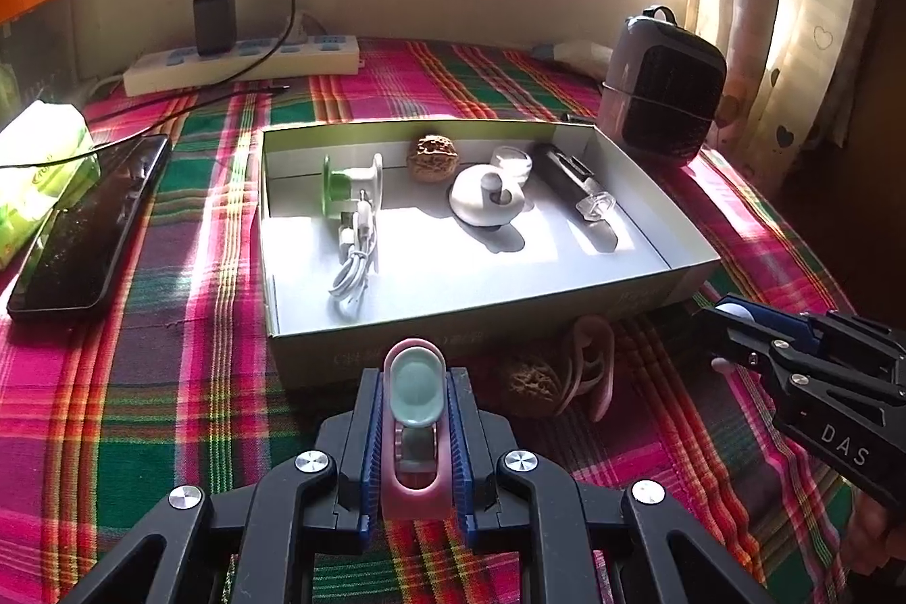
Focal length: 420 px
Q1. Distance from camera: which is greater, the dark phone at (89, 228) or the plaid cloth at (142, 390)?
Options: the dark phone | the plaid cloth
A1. the dark phone

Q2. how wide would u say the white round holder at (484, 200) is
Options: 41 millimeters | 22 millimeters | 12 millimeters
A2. 41 millimeters

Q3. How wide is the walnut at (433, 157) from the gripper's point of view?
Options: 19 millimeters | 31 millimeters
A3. 31 millimeters

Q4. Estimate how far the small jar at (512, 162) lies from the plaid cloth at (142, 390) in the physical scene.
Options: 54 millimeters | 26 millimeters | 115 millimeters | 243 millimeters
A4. 243 millimeters

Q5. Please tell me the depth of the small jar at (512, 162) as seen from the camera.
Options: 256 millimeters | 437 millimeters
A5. 256 millimeters

